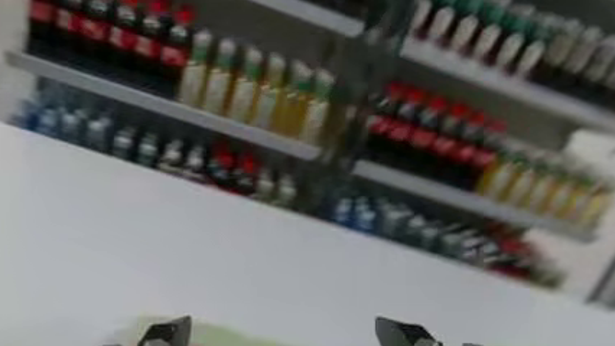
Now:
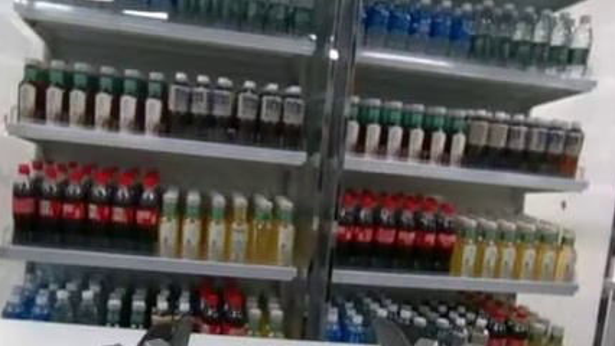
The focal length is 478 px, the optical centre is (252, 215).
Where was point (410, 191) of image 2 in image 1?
[460, 96]
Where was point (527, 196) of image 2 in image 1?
[579, 133]
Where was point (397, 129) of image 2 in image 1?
[470, 21]
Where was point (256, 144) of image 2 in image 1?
[310, 0]
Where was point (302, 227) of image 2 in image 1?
[337, 106]
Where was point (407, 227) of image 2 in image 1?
[446, 135]
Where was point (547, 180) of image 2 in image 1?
[609, 121]
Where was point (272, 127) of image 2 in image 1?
out of view
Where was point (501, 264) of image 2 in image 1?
[530, 197]
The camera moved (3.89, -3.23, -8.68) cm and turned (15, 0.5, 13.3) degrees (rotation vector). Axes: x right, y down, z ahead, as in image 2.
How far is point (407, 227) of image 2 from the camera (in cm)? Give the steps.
Match in image 1: (446, 135)
Lens distortion: small
Corrected for the turn = (446, 135) rotated by (-15, -0.5, -13.3) degrees = (429, 219)
Shift in x = 429 − 407 = 22 px
Pixels from centre = 429 − 252 = 177 px
Depth = (focal length × move right − pixels from centre × move ahead) / shift = (478 × 3.89 − 177 × (-8.68)) / 22 = (1859.42 − (-1536.36)) / 22 = 3395.78 / 22 = 154.4 cm
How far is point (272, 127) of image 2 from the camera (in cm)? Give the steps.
Match in image 1: out of view, so can't triangulate
Estimated depth ≈ 152.1 cm
